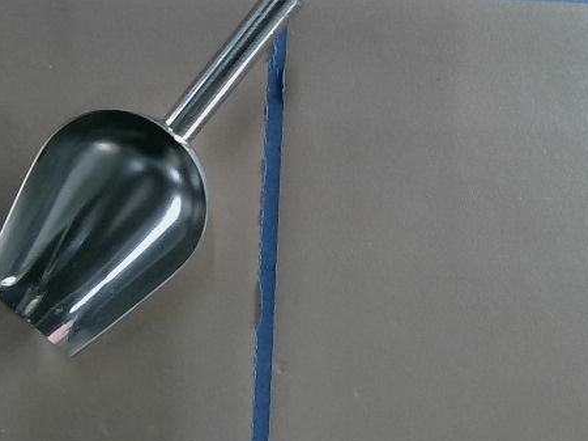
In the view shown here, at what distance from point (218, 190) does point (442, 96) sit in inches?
5.64

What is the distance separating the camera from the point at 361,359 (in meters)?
0.366

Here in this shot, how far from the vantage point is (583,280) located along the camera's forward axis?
36.9cm

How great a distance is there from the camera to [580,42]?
361mm

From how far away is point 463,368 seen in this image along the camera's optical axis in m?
0.369

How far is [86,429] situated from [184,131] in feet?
0.627

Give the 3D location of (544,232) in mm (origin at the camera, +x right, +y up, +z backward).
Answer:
(149, -7, -367)

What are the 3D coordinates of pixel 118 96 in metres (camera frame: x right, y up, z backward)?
(-0.104, 0.073, -0.351)

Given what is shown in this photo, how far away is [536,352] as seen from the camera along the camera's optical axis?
37.0cm

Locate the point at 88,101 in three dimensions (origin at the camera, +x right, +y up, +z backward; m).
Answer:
(-0.121, 0.070, -0.350)

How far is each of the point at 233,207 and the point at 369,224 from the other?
0.267 ft

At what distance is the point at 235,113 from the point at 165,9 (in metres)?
0.073

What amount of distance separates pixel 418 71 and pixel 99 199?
198 millimetres

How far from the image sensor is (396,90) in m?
0.358

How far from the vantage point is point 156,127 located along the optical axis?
310 millimetres

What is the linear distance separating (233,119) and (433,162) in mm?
121

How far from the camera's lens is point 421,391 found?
1.209ft

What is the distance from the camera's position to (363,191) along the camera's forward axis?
0.360 m
